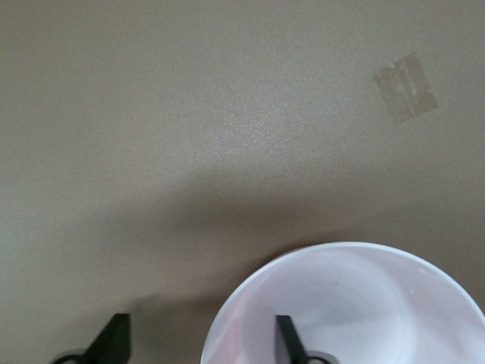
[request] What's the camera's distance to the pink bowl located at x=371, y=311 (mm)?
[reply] The pink bowl located at x=371, y=311 is at a depth of 167 mm.
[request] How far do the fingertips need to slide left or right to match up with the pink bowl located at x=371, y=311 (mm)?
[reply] The horizontal offset in the image from the tool tip to the pink bowl located at x=371, y=311 is 87 mm right.
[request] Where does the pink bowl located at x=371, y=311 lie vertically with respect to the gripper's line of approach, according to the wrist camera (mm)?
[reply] In the eye-in-hand camera, the up/down gap between the gripper's aim and the pink bowl located at x=371, y=311 is 7 mm up.
